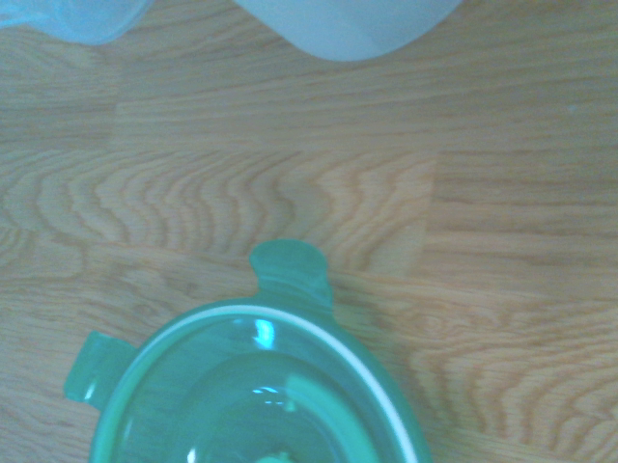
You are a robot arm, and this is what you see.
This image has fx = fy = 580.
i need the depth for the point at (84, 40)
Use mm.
364mm from the camera.
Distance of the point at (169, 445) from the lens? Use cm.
About 26.3cm.
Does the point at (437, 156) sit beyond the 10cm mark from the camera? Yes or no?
Yes.
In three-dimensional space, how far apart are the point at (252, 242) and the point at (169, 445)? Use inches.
Around 3.8in.
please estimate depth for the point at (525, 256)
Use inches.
Close to 8.2in.
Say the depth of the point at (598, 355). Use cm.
Roughly 19.1cm.
